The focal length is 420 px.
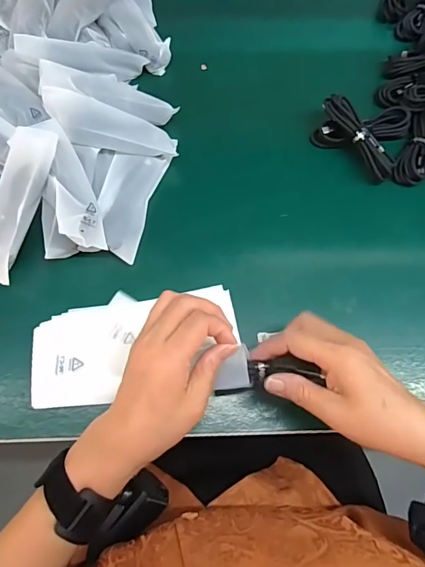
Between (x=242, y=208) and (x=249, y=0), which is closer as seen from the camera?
(x=242, y=208)

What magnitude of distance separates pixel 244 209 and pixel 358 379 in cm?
23.6

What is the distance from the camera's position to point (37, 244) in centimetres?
42.3

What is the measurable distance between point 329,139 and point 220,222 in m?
0.163

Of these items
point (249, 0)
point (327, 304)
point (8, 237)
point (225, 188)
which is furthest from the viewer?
point (249, 0)

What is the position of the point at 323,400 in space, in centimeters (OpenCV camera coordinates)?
(8.3, 8.5, 33.1)

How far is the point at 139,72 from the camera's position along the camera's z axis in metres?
0.509

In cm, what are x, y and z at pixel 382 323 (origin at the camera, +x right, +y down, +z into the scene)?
(17.1, 3.7, 43.8)

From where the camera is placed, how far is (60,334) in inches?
15.96

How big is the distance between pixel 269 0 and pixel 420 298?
50.8 cm

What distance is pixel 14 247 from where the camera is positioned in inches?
15.82

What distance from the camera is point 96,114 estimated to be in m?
0.440

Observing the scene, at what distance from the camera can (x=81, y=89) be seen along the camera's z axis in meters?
0.430

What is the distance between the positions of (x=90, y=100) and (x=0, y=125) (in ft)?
0.317

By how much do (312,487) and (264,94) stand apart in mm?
440

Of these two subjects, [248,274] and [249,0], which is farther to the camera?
[249,0]

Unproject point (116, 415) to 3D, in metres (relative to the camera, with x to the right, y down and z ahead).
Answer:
(-0.071, 0.095, 0.322)

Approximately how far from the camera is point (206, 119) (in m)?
0.506

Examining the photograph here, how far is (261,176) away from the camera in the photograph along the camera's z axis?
1.605 feet

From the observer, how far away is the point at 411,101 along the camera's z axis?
19.47 inches

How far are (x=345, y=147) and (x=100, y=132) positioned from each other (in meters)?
0.285

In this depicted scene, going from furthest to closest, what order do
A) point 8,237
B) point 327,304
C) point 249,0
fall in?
point 249,0 → point 327,304 → point 8,237

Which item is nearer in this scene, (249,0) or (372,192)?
(372,192)
